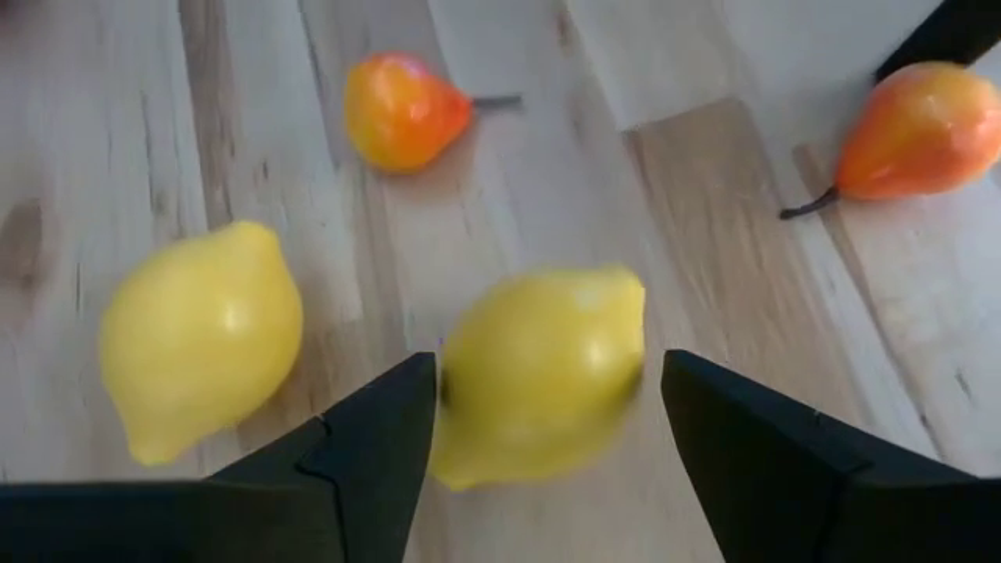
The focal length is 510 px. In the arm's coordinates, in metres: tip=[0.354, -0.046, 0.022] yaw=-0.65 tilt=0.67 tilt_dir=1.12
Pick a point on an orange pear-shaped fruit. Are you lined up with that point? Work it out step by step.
Orange pear-shaped fruit: pixel (923, 146)
Going straight down, the gripper lands at: (560, 369)
Offset right in the image ≈ 0.086 m
Offset up in the image ≈ 0.052 m
Image right, in the arm's axes = (cos(yaw), sin(yaw)) = (cos(-0.65), sin(-0.65)) = (0.796, -0.605)
Image up, in the arm's axes = (-sin(yaw), cos(yaw)) = (0.605, 0.796)
Move = offset right × image right + offset up × image up = 0.086 × (0.796, -0.605) + 0.052 × (0.605, 0.796) = (0.100, -0.011) m
New position = tip + move = (0.354, -0.046) + (0.100, -0.011) = (0.454, -0.057) m
Distance to move = √(0.100² + (-0.011)²) = 0.101 m
Lined up (within 0.02 m)? 0.101 ≥ 0.02, so no
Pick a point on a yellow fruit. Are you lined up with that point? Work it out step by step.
Yellow fruit: pixel (204, 315)
Going straight down, the gripper lands at: (560, 369)
Offset right in the image ≈ -0.081 m
Offset up in the image ≈ 0.012 m
Image right, in the arm's axes = (cos(yaw), sin(yaw)) = (cos(-0.65), sin(-0.65)) = (0.796, -0.605)
Image up, in the arm's axes = (-sin(yaw), cos(yaw)) = (0.605, 0.796)
Move = offset right × image right + offset up × image up = -0.081 × (0.796, -0.605) + 0.012 × (0.605, 0.796) = (-0.057, 0.059) m
New position = tip + move = (0.354, -0.046) + (-0.057, 0.059) = (0.297, 0.013) m
Distance to move = √((-0.057)² + 0.059²) = 0.082 m
Lined up (within 0.02 m)? 0.082 ≥ 0.02, so no
